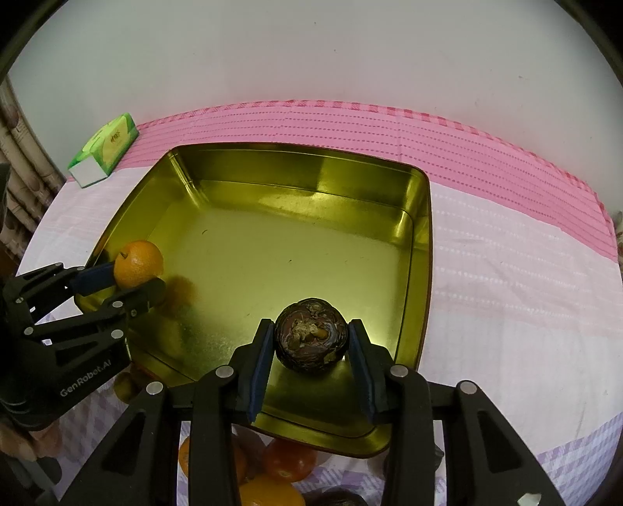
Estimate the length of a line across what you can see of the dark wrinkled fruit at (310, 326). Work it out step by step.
True span ≈ 3.6 cm
Opposite edges: (310, 298), (310, 372)
Span in the image = 372 - 298 = 74 px
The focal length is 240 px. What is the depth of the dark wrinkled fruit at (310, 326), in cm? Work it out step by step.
Depth = focal length × true span / span in the image = 240 × 3.6 / 74 = 11.7 cm
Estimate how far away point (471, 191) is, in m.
0.201
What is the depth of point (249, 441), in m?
0.116
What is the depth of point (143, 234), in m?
0.191
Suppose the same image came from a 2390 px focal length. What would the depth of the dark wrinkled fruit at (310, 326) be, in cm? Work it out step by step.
Depth = focal length × true span / span in the image = 2390 × 3.6 / 74 = 116.3 cm
